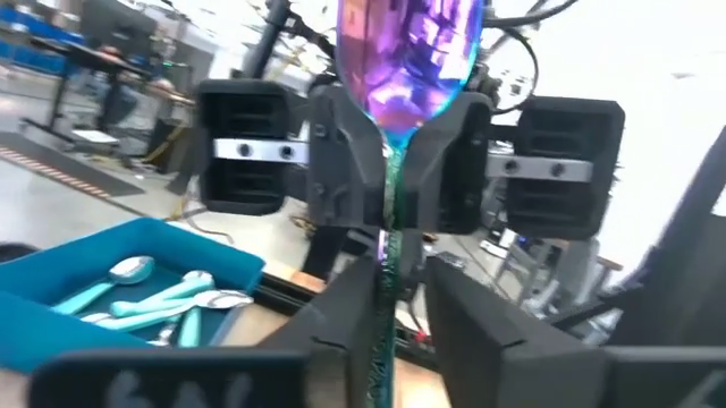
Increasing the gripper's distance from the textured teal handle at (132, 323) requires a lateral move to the right.
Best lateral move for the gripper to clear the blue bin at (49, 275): right.
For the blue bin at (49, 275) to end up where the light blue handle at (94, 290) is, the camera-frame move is 1.5 centimeters right, 2.4 centimeters down and 4.1 centimeters forward.
